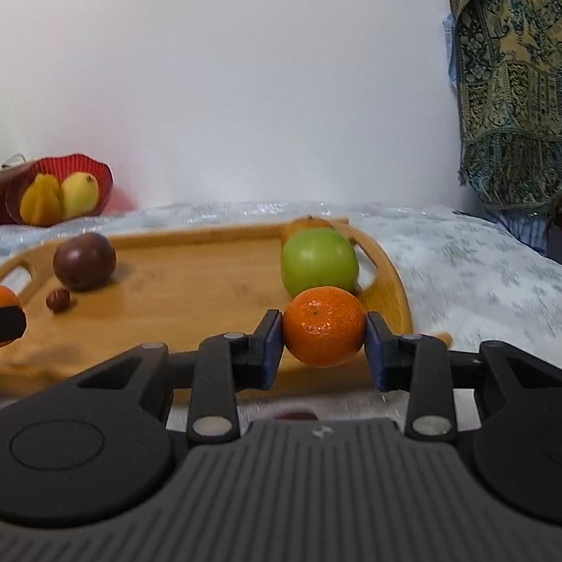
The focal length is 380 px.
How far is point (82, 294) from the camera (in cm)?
29.4
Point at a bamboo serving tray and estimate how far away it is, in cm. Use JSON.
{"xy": [177, 289], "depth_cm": 31.1}
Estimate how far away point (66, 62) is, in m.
0.617
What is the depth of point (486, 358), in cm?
8.4
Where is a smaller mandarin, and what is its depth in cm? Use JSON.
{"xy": [323, 321], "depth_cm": 12.8}
